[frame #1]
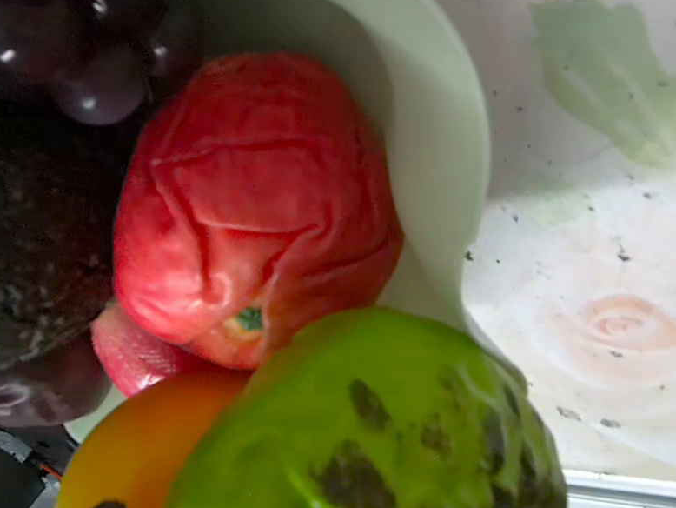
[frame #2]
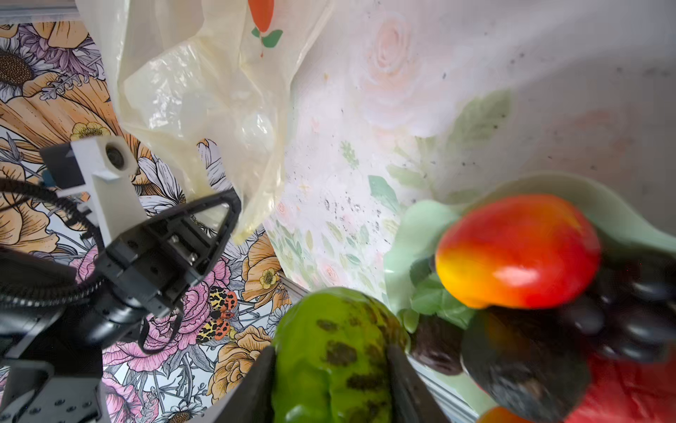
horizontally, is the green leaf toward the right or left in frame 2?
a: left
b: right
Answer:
b
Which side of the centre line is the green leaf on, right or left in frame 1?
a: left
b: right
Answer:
b
